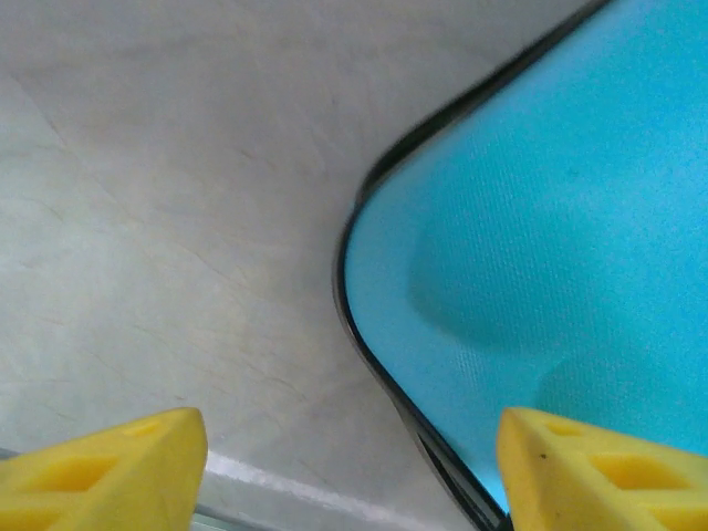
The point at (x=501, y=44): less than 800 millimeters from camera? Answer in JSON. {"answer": true}
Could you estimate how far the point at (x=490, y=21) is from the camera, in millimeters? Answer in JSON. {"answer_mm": 322}
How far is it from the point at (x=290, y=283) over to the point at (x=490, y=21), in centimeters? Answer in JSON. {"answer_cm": 25}
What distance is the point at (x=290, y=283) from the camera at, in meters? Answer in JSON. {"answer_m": 0.28}
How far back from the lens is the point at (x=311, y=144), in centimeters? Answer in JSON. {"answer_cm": 29}
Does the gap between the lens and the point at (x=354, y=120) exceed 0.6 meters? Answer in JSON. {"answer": false}
